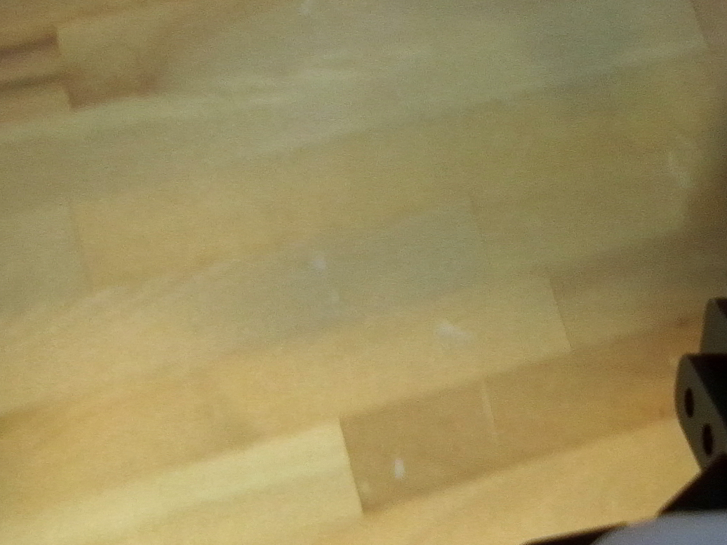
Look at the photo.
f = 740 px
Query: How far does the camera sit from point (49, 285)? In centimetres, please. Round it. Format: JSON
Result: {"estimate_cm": 23}
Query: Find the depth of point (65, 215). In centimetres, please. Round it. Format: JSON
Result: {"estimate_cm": 24}
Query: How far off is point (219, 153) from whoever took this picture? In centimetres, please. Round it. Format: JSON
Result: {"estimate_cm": 24}
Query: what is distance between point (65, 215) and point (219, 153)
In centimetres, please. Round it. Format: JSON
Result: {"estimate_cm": 5}
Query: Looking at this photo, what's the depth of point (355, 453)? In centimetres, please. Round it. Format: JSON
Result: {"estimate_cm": 22}
